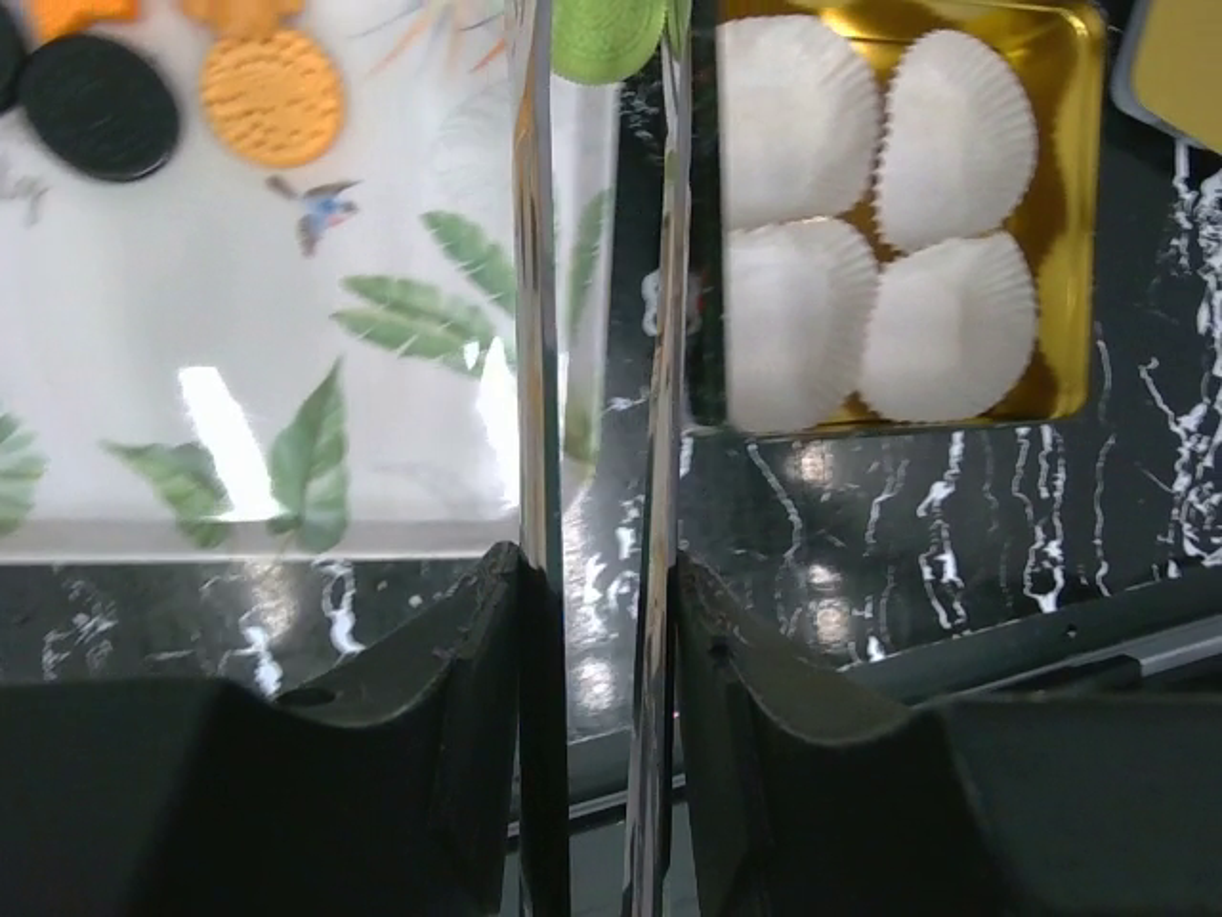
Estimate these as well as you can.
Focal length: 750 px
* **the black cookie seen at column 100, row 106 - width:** 4.2 cm
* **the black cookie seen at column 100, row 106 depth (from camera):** 24.4 cm
